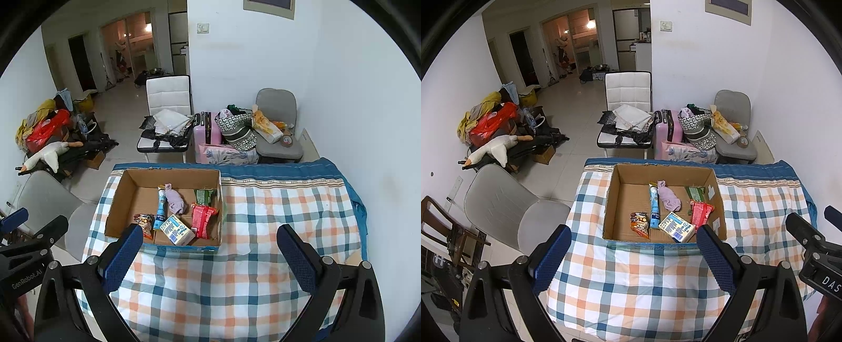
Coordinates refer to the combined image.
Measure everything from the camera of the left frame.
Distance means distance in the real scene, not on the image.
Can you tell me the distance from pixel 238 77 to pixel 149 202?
1.171 metres

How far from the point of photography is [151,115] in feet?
4.378

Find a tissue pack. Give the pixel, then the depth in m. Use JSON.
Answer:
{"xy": [177, 231], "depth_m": 0.437}

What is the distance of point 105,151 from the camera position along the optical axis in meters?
1.800

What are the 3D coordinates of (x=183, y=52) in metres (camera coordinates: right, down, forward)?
(-0.403, -1.982, 1.963)

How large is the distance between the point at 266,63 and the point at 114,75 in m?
4.605

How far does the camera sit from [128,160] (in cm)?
171.7

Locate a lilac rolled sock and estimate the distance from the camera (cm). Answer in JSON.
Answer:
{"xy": [176, 201], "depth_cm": 52.8}

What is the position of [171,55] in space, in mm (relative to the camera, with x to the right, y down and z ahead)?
(-908, -2955, 3003)

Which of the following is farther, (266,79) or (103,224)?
(266,79)

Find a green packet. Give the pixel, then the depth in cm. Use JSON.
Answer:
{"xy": [204, 195], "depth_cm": 52.9}

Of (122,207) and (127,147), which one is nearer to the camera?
(122,207)

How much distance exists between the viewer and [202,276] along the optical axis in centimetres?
40.9

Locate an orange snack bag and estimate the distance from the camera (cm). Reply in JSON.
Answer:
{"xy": [144, 223], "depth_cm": 45.4}

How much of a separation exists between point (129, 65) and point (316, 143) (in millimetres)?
5286

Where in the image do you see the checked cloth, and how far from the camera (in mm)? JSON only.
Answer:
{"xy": [276, 210], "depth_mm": 543}

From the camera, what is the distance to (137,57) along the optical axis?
10.411ft

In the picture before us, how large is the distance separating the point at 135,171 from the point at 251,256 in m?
0.479

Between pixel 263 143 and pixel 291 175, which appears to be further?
pixel 263 143

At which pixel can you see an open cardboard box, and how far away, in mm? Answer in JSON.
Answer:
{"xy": [116, 202], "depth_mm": 455}

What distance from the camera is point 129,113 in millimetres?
2407

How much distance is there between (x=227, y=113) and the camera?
4.078ft

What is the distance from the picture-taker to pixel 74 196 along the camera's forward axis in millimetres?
825
